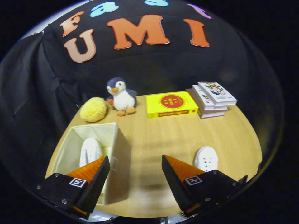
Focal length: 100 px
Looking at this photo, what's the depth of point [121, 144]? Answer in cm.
About 28 cm

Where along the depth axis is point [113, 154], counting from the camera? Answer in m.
About 0.21 m

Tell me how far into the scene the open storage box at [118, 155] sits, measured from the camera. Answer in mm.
About 238 mm

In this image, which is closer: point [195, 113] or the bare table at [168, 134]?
The bare table at [168, 134]

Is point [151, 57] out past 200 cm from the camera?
Nope

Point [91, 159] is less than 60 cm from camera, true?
Yep

